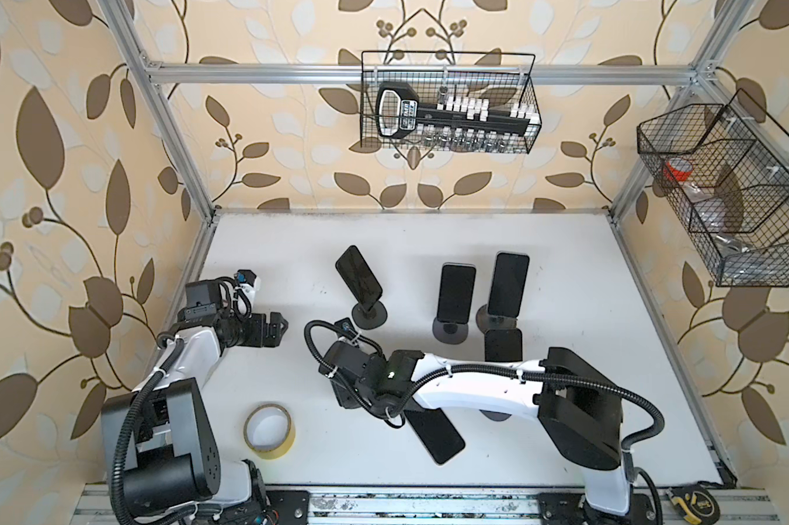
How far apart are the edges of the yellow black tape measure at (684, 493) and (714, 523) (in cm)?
5.7
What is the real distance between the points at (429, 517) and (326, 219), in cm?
76.9
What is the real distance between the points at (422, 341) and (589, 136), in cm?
65.5
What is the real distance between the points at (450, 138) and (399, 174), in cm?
28.1
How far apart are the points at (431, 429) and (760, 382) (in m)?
0.61
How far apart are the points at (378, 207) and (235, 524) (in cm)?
83.9
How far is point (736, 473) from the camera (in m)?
0.84
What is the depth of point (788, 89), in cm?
73.7
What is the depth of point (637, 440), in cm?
50.5
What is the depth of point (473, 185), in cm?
118.8
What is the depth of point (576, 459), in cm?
51.4
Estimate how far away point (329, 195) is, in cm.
121.5
